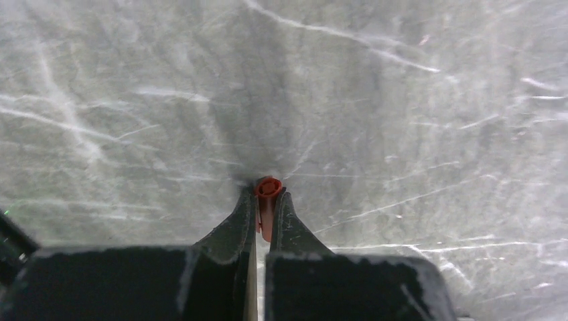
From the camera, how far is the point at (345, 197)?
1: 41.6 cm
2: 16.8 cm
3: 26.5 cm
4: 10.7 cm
2
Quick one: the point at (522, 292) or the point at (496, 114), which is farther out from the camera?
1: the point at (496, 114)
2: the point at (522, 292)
2
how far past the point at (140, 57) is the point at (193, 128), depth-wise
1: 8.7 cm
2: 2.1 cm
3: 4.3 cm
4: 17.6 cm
2
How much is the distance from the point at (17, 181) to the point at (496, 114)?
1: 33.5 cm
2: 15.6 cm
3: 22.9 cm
3
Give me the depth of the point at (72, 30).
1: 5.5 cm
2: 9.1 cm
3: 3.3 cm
2
